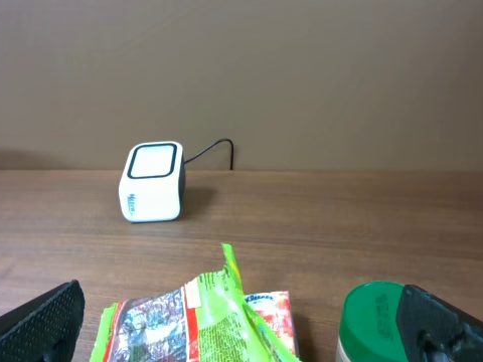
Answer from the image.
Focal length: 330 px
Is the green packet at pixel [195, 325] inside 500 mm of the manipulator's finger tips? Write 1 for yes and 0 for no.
1
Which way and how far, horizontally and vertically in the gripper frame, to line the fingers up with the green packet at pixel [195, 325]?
left: 38 mm / down: 151 mm
